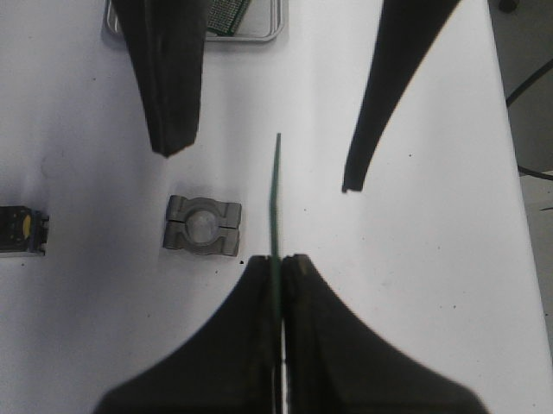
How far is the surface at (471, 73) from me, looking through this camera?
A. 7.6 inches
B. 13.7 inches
B
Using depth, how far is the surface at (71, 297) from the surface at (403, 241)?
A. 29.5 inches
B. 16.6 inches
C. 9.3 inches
C
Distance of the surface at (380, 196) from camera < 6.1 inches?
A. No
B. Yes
A
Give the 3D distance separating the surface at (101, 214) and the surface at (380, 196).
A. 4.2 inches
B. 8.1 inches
B
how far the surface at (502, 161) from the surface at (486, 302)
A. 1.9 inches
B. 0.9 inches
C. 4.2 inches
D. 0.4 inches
C
